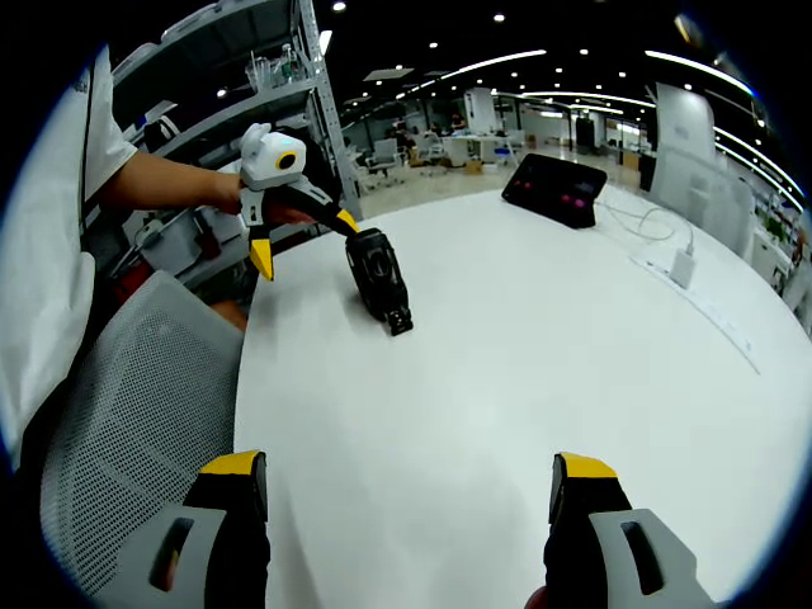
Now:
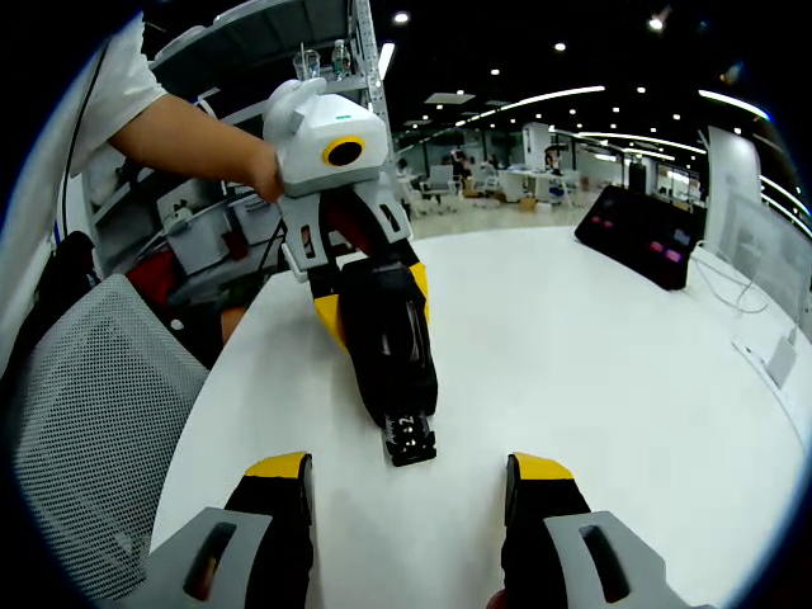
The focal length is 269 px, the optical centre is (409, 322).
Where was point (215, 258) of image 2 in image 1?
[189, 261]
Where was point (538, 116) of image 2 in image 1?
[479, 81]
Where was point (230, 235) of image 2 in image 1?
[202, 237]
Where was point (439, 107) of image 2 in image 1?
[378, 83]
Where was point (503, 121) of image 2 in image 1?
[443, 89]
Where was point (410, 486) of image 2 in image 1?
[403, 346]
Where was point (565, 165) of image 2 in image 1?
[509, 126]
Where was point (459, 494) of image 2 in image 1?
[429, 344]
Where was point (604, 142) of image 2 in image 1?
[549, 100]
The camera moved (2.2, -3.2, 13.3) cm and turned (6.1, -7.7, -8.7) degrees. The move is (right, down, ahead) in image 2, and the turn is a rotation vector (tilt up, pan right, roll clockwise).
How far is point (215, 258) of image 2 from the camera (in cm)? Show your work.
Same point in image 1: (189, 261)
Lens distortion: too large to triangulate
Depth ≈ 95.7 cm
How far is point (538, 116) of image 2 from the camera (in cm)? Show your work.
Same point in image 1: (479, 81)
Lens distortion: too large to triangulate
Depth ≈ 378.9 cm
